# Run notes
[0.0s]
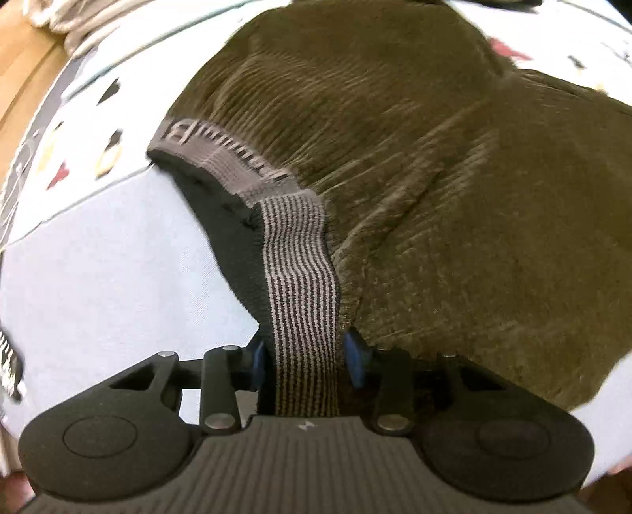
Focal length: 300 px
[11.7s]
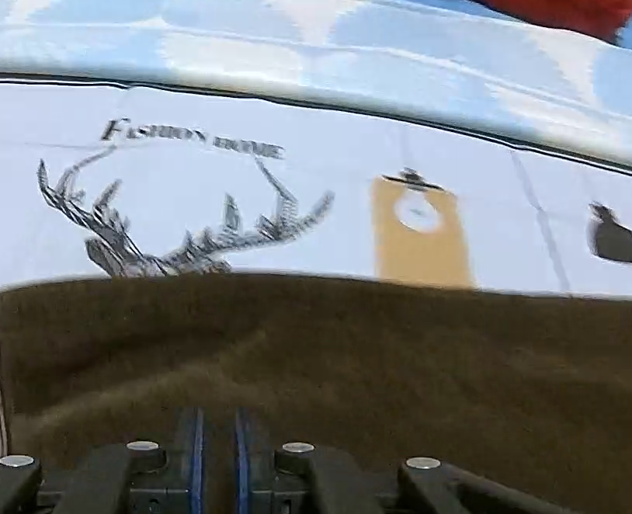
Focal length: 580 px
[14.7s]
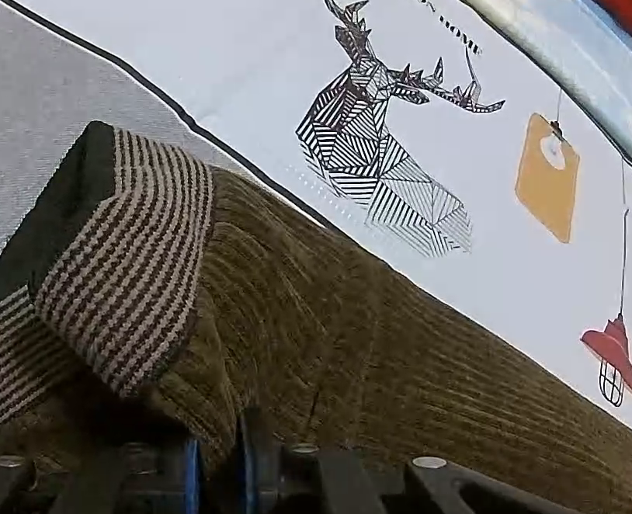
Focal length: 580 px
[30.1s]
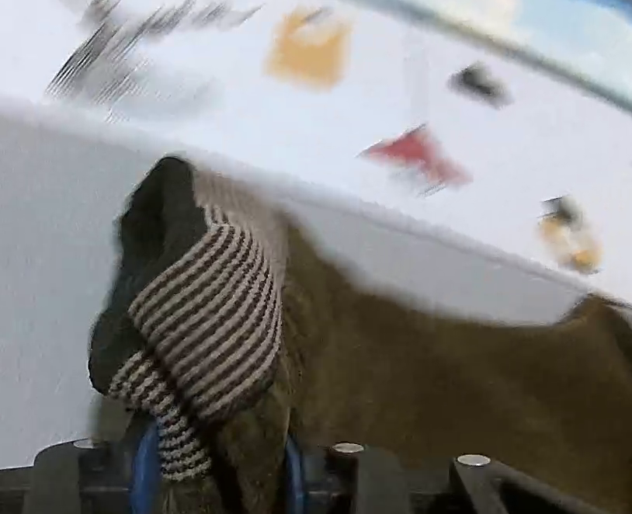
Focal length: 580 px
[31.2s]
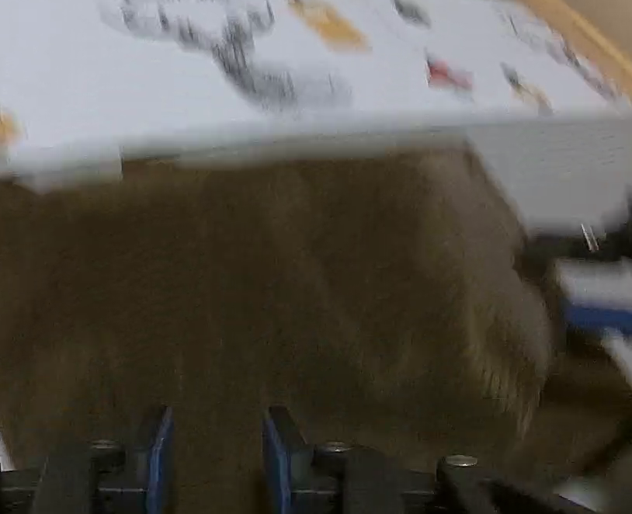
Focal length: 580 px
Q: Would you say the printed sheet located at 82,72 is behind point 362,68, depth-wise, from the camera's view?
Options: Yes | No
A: No
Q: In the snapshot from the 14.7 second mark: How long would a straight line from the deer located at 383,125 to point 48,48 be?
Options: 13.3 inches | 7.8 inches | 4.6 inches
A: 7.8 inches
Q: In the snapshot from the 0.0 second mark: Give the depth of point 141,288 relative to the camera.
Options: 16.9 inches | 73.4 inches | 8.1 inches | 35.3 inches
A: 8.1 inches
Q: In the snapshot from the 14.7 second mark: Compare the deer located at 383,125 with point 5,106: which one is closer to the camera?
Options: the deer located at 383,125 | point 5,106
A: point 5,106
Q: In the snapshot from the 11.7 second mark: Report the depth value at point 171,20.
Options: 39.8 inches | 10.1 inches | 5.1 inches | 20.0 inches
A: 20.0 inches
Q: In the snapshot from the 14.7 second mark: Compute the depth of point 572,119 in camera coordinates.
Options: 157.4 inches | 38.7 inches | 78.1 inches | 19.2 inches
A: 19.2 inches
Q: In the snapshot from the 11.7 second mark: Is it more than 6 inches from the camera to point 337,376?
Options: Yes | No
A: Yes
